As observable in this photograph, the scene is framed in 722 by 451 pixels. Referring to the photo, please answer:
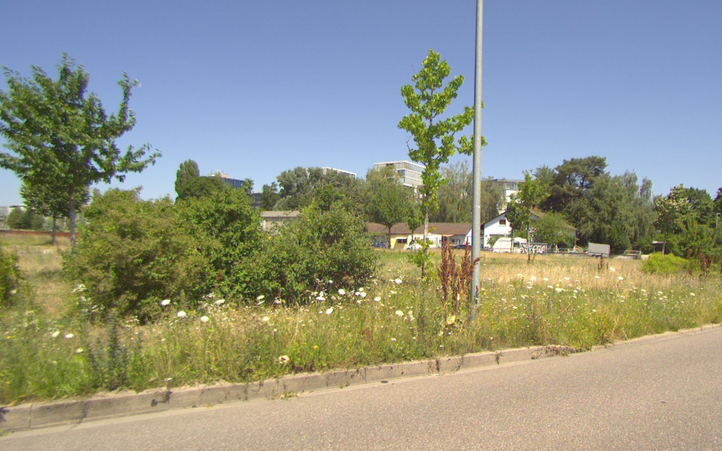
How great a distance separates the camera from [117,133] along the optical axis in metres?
13.2

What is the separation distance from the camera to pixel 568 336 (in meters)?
6.82

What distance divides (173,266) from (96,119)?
23.4 feet

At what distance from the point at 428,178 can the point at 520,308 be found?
396 centimetres

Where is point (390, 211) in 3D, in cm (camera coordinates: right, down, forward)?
(335, -145, 5019)

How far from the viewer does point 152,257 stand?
22.6ft

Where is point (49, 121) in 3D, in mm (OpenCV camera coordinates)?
(-7252, -2320, 11239)

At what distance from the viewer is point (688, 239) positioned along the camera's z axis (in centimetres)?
2319

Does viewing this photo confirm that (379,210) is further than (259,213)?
Yes

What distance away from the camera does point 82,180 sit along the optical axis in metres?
11.8

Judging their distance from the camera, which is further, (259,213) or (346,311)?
(259,213)

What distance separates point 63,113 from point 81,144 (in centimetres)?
109

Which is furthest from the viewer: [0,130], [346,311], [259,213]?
[0,130]

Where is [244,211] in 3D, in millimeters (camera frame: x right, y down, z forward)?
(-2119, -241, 8499)

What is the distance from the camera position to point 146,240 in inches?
256

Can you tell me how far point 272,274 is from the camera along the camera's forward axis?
7824 millimetres

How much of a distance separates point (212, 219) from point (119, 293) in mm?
2449

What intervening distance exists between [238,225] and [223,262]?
2.39 ft

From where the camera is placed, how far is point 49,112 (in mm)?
11321

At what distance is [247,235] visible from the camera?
8.75m

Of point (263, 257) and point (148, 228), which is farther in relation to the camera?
point (263, 257)

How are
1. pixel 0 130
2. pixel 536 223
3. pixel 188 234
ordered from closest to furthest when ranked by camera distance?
pixel 188 234
pixel 0 130
pixel 536 223

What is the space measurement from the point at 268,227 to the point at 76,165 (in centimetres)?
797
